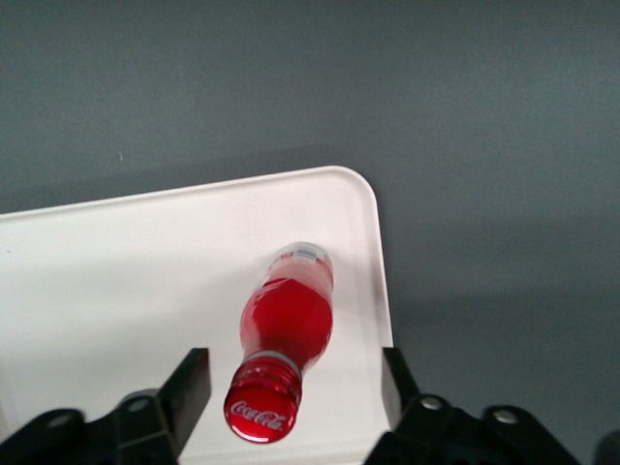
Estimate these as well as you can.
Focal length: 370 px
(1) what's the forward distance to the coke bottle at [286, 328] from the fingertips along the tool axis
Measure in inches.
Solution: About 0.8 in.
